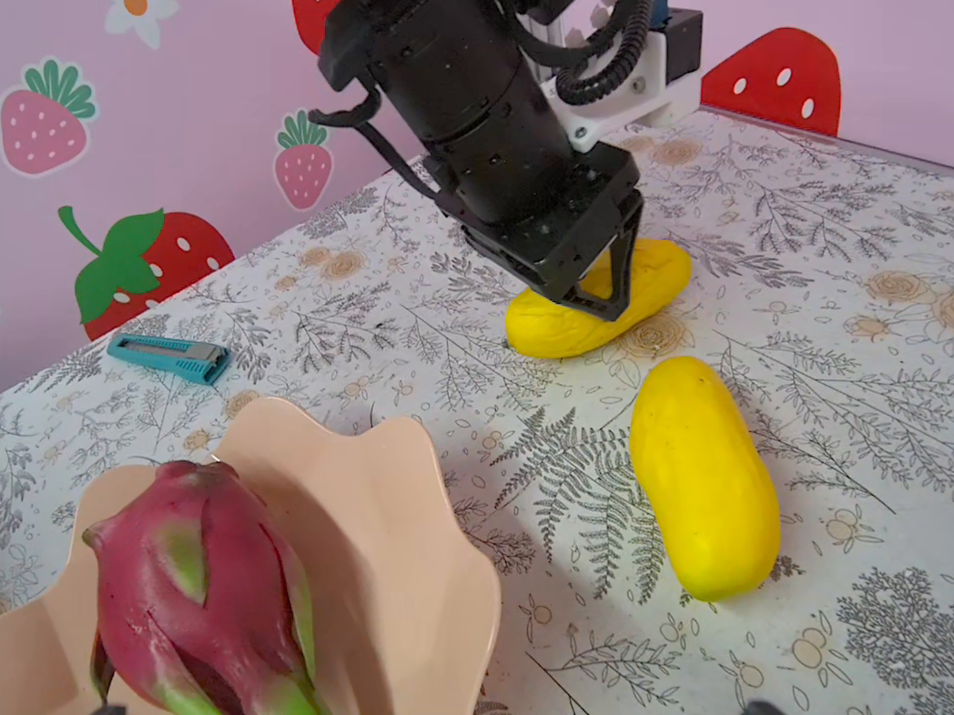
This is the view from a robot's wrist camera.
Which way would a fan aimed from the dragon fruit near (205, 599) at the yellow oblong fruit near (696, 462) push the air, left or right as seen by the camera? Right.
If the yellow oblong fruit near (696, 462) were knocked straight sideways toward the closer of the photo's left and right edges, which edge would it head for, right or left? Right.
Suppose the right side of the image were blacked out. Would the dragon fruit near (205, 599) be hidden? No.
